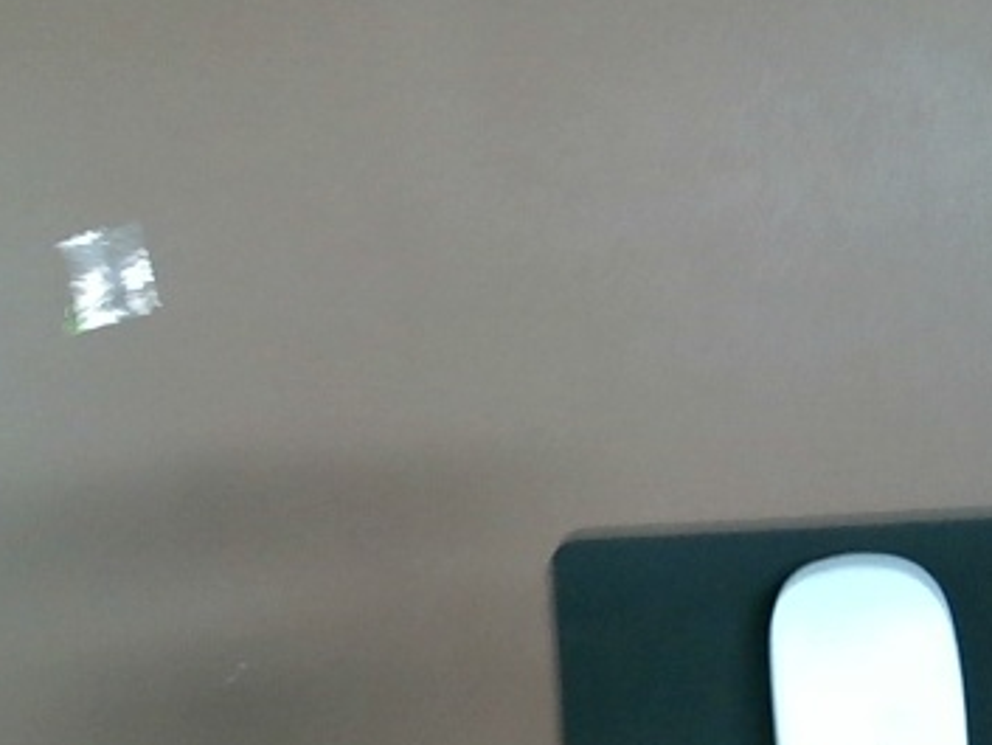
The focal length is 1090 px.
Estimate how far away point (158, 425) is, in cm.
35.7
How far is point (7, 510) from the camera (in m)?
0.360
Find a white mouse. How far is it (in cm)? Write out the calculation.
Pixel: (866, 678)
Edges: (778, 739), (965, 723)
Size in pixels = √((965 − 778)² + (739 − 723)²) = 188 px
True size ≈ 5.9 cm
Distance from the camera = focal length × true size / size in pixels = 1090 × 5.9 / 188 = 34.2 cm
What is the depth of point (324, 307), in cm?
35.3
